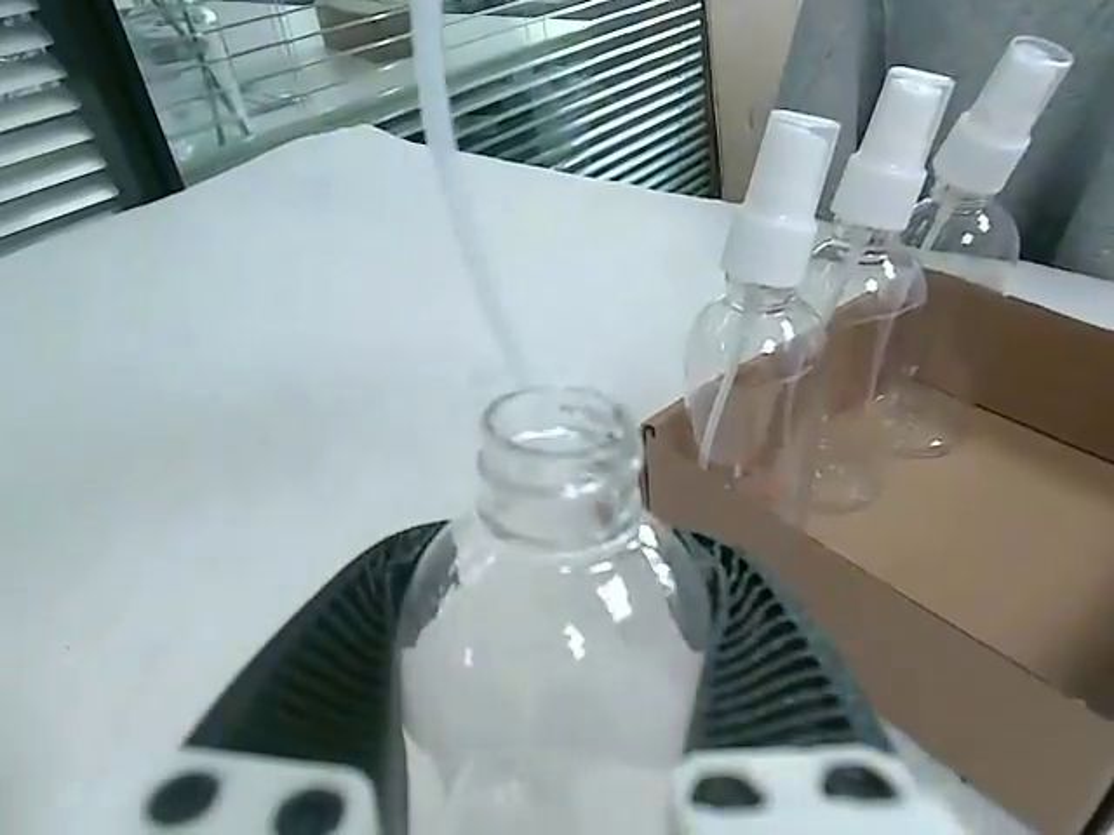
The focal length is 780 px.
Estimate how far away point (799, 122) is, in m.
0.194
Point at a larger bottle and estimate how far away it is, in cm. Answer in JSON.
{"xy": [756, 340], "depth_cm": 22.4}
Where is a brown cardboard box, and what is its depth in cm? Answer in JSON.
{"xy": [961, 592], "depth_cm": 28.1}
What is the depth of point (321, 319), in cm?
47.5
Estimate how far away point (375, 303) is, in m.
0.483
